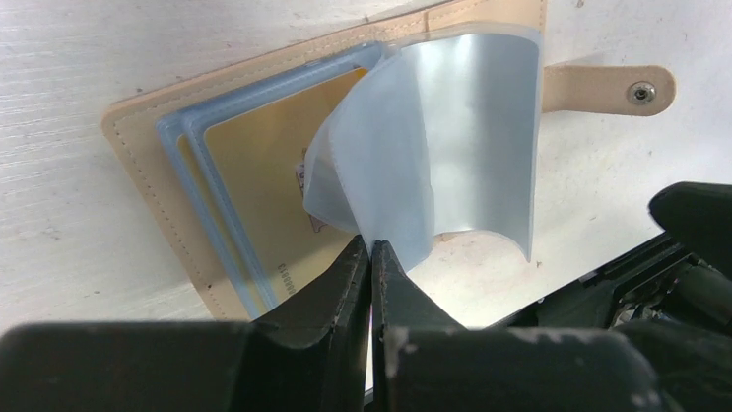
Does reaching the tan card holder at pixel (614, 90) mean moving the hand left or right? Right.
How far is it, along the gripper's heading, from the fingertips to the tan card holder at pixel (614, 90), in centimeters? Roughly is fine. Approximately 7 cm.
